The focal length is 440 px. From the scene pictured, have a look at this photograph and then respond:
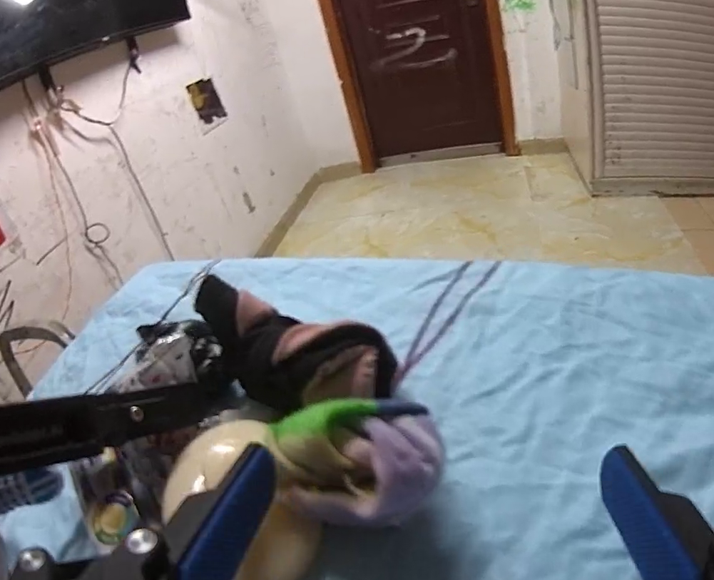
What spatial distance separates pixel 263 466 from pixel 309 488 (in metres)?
0.028

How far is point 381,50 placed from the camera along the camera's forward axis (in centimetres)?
215.6

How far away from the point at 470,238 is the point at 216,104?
3.979ft

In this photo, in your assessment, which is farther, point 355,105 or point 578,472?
point 355,105

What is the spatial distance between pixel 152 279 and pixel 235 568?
13.25 inches

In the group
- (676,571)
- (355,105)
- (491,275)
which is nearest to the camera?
(676,571)

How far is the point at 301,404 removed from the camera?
0.581ft

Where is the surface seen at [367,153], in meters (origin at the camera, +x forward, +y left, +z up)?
(2.489, -0.043, 0.800)

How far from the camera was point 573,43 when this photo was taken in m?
1.501

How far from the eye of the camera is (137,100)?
49.05 inches

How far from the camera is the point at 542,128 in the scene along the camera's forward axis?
7.135ft

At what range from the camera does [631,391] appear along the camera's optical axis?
0.149 m

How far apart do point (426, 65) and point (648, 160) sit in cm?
124.8

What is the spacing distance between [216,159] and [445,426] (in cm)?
175.1

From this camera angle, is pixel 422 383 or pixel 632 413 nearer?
pixel 632 413

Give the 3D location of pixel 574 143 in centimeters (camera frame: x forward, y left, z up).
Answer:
(191.4, -104.4, 76.0)

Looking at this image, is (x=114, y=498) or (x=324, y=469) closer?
(x=324, y=469)

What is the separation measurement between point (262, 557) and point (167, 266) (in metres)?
0.316

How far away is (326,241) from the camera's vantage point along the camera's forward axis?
2006 millimetres

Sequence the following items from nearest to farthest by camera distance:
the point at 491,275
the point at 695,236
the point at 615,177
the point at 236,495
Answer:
the point at 236,495 → the point at 491,275 → the point at 695,236 → the point at 615,177

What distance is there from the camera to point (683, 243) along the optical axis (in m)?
1.312

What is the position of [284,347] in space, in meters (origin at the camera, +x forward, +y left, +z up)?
(0.179, 0.030, -0.023)

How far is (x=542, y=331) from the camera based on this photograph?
19.1 centimetres
